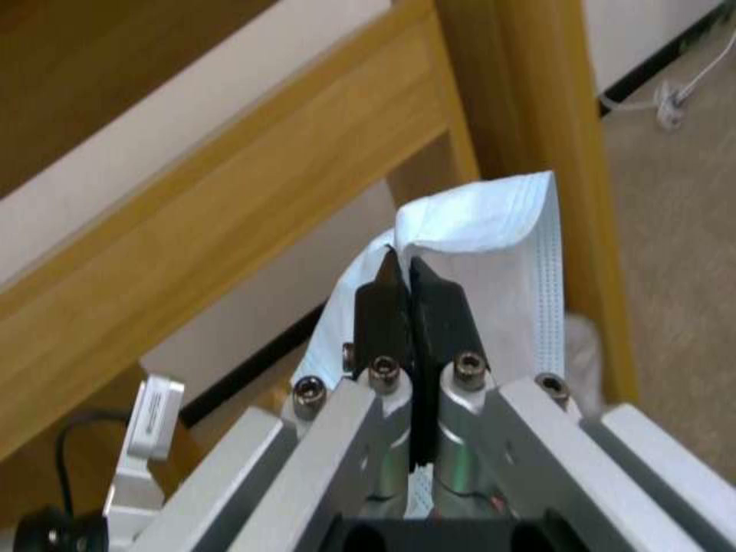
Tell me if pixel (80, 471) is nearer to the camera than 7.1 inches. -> No.
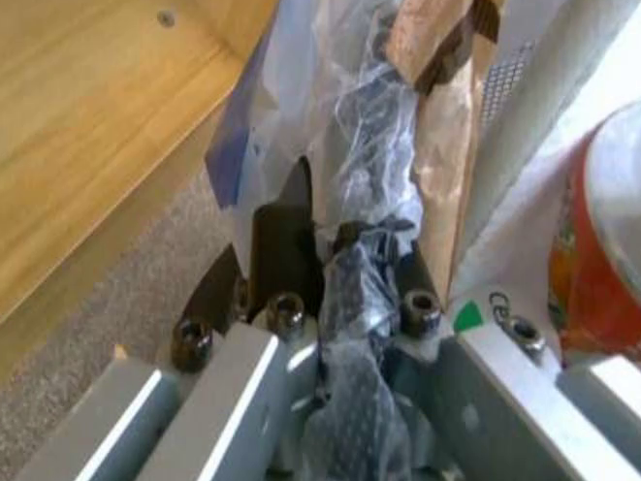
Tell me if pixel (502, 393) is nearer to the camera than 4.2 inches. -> Yes.
